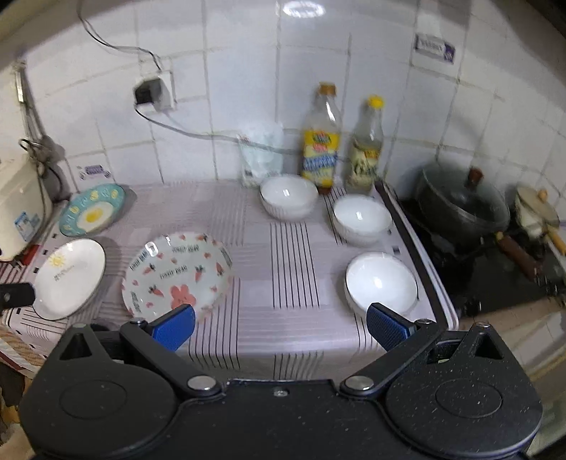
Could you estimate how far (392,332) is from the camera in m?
0.098

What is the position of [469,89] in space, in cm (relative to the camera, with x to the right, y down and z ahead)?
(50.0, -38.7, 51.1)

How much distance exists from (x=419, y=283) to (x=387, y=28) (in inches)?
21.71

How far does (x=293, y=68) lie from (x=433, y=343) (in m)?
0.582

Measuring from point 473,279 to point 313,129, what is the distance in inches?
20.48

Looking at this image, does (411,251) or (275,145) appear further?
(275,145)

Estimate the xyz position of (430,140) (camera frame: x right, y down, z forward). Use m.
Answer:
(0.405, -0.250, 0.623)

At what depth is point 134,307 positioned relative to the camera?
0.374 meters

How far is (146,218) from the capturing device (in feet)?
1.822

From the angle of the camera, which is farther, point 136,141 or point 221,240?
point 136,141

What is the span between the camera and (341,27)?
43.8cm

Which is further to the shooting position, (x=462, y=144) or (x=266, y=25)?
(x=462, y=144)

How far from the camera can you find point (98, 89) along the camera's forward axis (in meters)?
0.464

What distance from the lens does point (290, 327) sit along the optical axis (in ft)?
1.234

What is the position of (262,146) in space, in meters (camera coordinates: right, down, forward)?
(-0.046, -0.189, 0.584)

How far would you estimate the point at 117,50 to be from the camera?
413mm

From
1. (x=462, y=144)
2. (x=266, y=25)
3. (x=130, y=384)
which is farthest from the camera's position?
(x=462, y=144)

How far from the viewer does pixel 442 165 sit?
599 mm

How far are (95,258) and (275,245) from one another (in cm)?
37.5

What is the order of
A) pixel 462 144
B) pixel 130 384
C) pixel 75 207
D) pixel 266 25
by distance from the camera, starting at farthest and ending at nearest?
1. pixel 462 144
2. pixel 75 207
3. pixel 266 25
4. pixel 130 384

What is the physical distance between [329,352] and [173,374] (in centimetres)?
34.1

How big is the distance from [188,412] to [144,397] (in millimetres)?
11

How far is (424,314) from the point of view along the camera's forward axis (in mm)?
391
